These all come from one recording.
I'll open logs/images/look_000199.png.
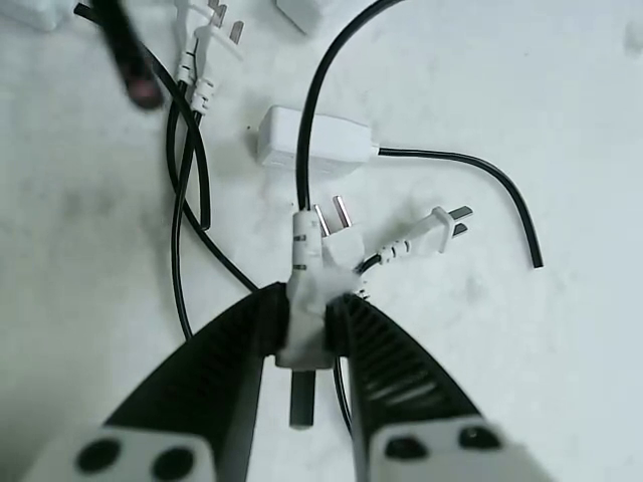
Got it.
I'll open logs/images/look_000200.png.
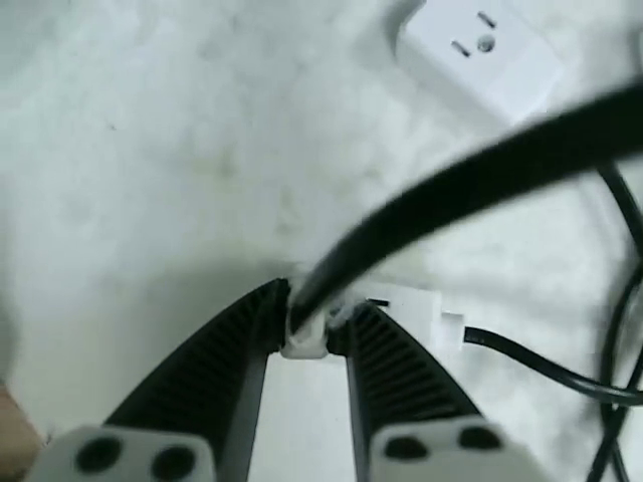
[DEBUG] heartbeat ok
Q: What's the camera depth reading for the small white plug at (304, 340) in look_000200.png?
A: The small white plug at (304, 340) in look_000200.png sits 126 millimetres from the camera.
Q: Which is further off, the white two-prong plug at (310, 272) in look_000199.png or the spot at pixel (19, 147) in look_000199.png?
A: Given the white two-prong plug at (310, 272) in look_000199.png and the spot at pixel (19, 147) in look_000199.png, the farther one from the lens is the spot at pixel (19, 147) in look_000199.png.
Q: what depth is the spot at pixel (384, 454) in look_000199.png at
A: The camera is separated from the spot at pixel (384, 454) in look_000199.png by 73 millimetres.
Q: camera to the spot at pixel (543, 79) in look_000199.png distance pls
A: The spot at pixel (543, 79) in look_000199.png is at a depth of 273 millimetres.
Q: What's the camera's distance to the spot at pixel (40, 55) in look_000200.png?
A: The spot at pixel (40, 55) in look_000200.png has a depth from the camera of 159 millimetres.
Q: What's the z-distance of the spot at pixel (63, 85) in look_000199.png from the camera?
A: Measured from the camera, the spot at pixel (63, 85) in look_000199.png is 207 millimetres away.
